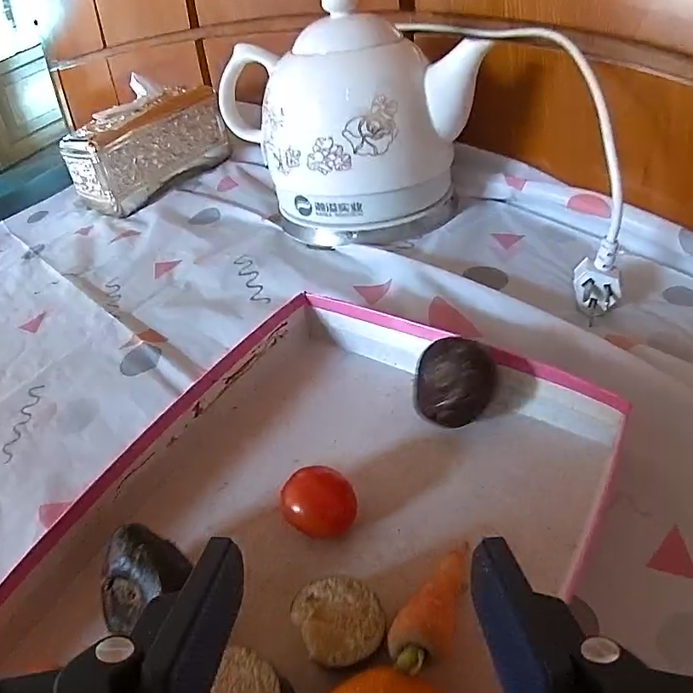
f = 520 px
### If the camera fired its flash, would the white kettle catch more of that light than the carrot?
no

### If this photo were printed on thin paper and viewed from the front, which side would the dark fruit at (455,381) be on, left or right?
right

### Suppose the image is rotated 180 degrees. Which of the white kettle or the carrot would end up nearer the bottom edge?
the white kettle

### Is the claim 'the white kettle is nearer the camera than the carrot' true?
no

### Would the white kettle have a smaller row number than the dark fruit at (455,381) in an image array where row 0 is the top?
yes

